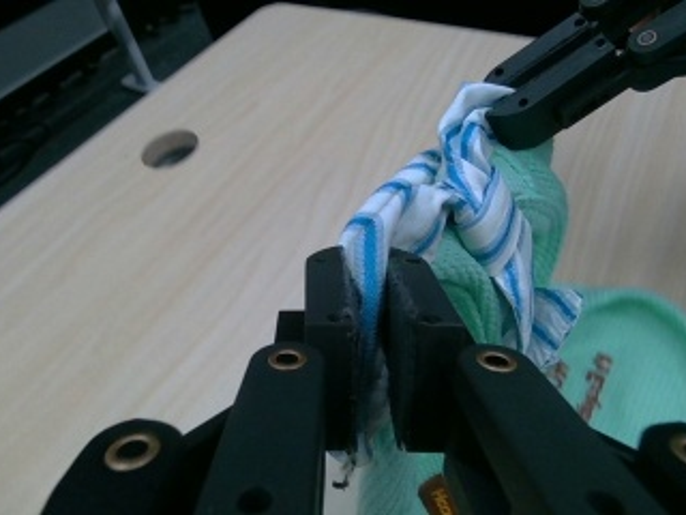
From this vantage point, how far off is the spot at [247, 234]?

31.3 cm

From this vantage point, how far off is the spot at [382, 292]?

9.8 cm

From this vantage point, how far off is the spot at [18, 125]?

173.4 cm

From this vantage point, how far off is the spot at [151, 82]?

171.3 cm

